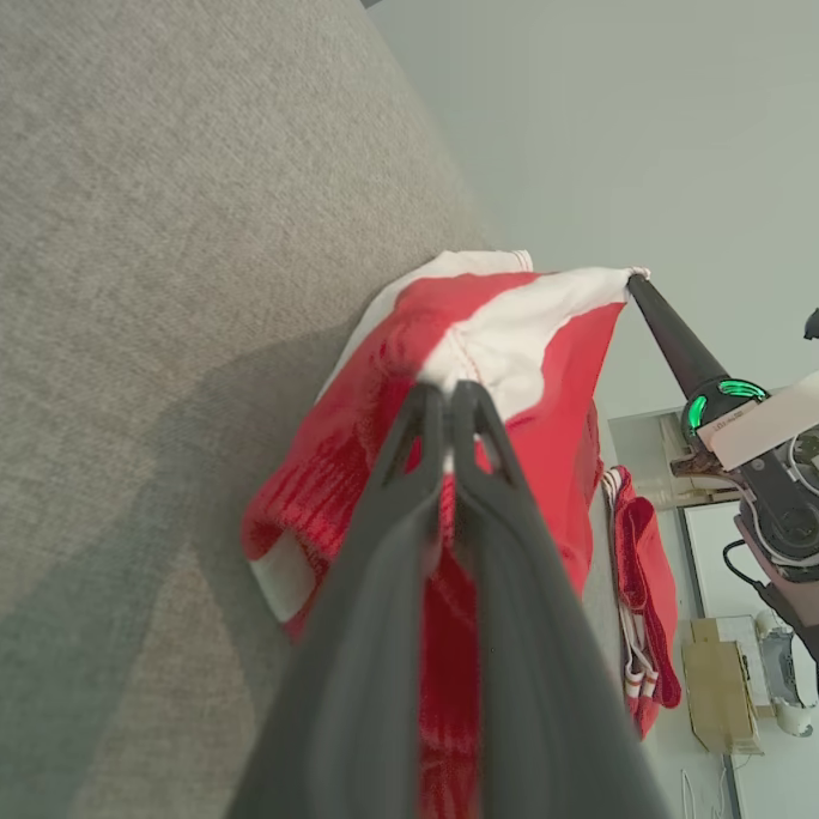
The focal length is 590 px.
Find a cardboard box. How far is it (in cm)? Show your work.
Location: (723, 715)
Endpoints: (708, 619), (729, 755)
Size in pixels = √((729 - 708)² + (755 - 619)²) = 138 px
True size ≈ 71.6 cm
Distance from the camera = focal length × true size / size in pixels = 590 × 71.6 / 138 = 306.1 cm
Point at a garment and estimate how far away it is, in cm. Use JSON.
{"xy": [644, 577], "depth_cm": 46.1}
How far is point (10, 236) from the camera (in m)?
0.101
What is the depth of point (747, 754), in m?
3.338
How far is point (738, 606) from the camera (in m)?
3.655
